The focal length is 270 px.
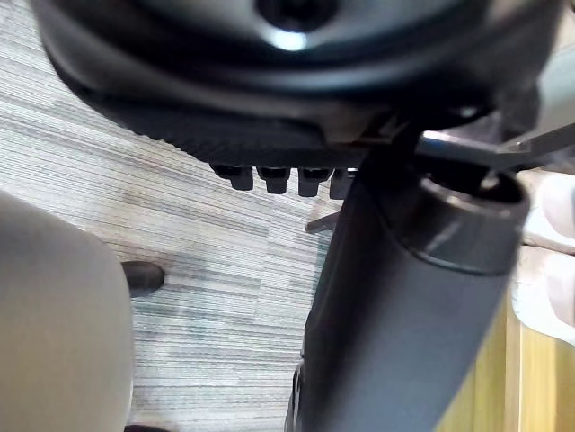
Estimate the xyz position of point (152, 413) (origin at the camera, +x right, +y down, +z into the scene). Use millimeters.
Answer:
(-267, 334, 490)

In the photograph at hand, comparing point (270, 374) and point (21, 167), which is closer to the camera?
point (21, 167)

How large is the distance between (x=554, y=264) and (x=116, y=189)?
0.647 metres

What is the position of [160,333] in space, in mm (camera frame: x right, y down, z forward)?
(-261, 195, 510)

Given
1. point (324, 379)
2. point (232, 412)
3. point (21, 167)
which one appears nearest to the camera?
point (324, 379)

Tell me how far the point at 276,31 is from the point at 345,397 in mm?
77

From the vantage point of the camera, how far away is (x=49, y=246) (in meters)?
0.146

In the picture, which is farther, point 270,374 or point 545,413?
point 270,374

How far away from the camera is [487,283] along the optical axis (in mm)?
50

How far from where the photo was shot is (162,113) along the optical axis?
52mm

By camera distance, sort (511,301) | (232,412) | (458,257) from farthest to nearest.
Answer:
1. (232,412)
2. (511,301)
3. (458,257)

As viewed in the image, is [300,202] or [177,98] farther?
[300,202]

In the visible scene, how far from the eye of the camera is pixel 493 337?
28.6cm

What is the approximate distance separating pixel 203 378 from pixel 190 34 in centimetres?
61.4

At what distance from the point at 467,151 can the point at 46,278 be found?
183 millimetres

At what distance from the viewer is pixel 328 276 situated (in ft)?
0.221

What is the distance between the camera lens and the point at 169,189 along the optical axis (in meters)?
0.542

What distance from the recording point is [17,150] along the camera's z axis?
0.448 m

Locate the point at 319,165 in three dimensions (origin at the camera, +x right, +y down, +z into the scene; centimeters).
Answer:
(0.6, -1.8, 7.4)

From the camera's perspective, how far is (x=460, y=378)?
6.1 centimetres

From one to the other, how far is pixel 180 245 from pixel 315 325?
52.8cm

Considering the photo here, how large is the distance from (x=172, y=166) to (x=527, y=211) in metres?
0.595

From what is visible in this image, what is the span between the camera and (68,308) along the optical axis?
14.1 cm
